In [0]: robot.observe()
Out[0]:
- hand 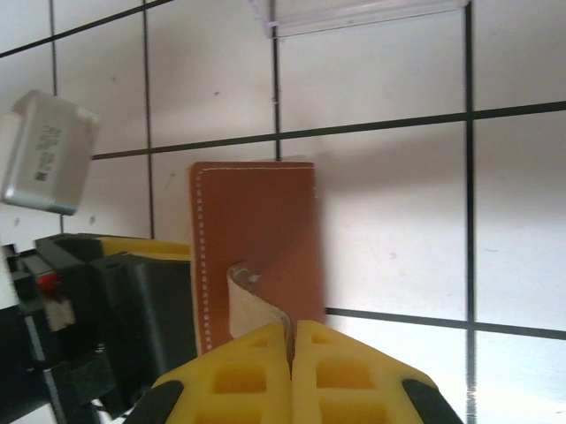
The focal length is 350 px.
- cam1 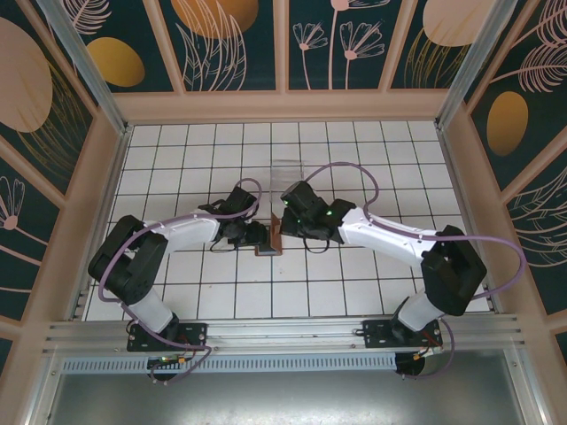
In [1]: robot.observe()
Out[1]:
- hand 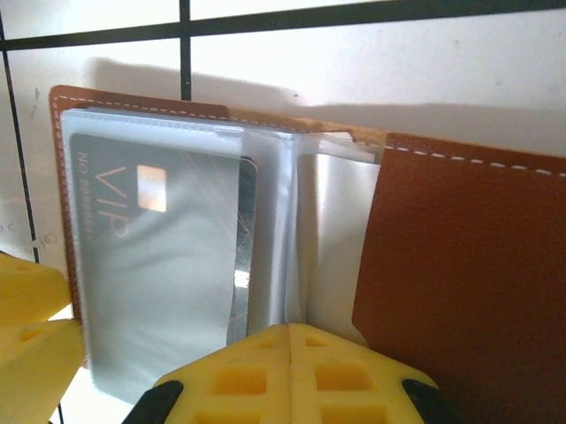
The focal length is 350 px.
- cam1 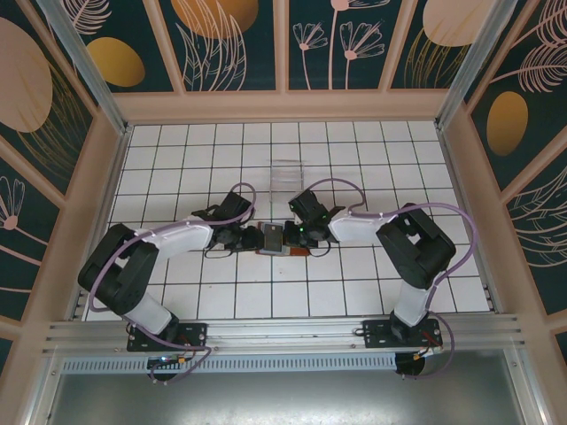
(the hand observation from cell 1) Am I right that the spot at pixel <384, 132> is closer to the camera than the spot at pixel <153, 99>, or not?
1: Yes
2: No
1: Yes
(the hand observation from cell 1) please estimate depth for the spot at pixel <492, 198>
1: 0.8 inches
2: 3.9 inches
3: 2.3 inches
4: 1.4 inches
3: 2.3 inches
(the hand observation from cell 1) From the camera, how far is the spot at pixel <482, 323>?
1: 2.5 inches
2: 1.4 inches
1: 2.5 inches
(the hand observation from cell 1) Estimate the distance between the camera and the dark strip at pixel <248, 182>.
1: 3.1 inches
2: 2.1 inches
1: 3.1 inches
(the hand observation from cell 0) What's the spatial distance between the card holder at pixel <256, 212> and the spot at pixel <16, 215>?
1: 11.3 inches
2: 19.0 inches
1: 11.3 inches
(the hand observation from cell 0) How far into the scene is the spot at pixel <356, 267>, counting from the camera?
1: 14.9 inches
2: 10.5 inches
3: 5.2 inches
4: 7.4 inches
4: 7.4 inches
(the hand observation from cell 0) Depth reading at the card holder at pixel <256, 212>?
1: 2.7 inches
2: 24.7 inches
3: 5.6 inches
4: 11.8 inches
3: 5.6 inches
